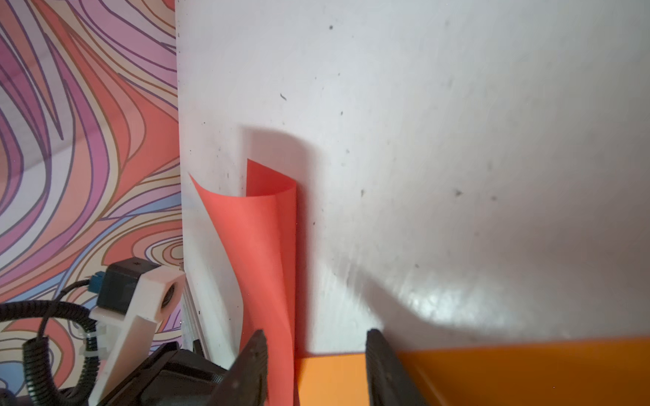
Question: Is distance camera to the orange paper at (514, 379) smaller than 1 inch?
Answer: no

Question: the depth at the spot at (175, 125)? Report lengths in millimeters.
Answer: Estimated at 507 millimeters.

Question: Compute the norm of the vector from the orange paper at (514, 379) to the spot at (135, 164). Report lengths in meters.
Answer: Straight line: 0.614 meters.

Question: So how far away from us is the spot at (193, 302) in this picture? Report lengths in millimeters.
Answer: 469 millimeters or so.

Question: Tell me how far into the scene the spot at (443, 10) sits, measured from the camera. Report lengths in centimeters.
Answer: 6.9 centimeters or so.

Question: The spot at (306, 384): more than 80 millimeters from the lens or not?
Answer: yes

